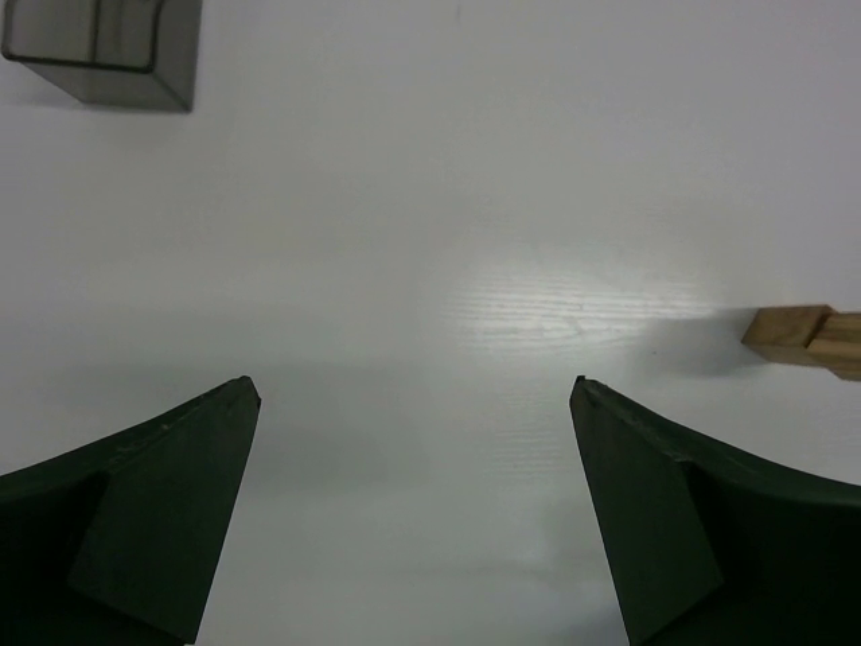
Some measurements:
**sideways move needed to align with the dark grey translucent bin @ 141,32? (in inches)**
left: 5.9 inches

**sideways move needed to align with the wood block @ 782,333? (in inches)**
right: 9.0 inches

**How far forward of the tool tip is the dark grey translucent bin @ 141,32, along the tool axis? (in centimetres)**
22.3 centimetres

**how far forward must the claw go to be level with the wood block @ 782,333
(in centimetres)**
12.6 centimetres

